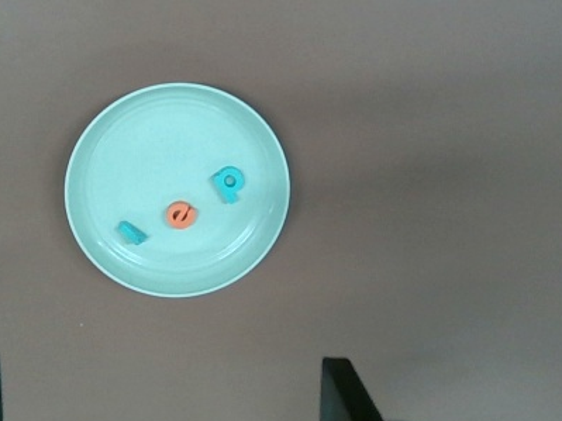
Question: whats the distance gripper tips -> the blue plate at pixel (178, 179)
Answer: roughly 0.341 metres

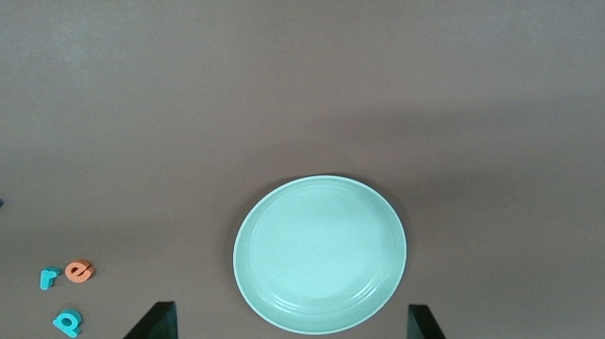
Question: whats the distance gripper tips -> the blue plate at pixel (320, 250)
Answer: roughly 0.305 metres

